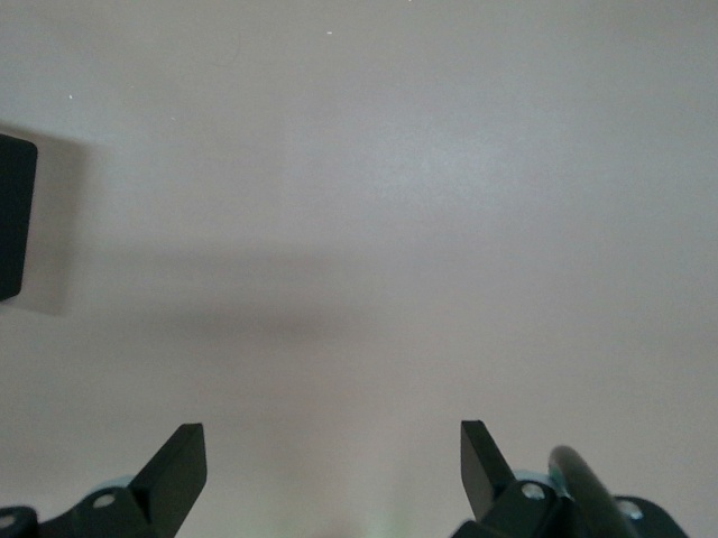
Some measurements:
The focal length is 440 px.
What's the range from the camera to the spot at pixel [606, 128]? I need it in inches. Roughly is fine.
Depth: 23 in.
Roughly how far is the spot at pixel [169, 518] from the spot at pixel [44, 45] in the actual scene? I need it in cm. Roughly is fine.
Straight line: 69 cm.
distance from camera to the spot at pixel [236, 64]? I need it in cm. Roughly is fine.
About 58 cm from the camera.
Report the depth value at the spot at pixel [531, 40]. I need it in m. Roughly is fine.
Estimated at 0.57 m.
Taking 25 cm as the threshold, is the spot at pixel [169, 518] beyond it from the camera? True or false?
false
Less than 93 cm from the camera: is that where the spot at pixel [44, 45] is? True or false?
true
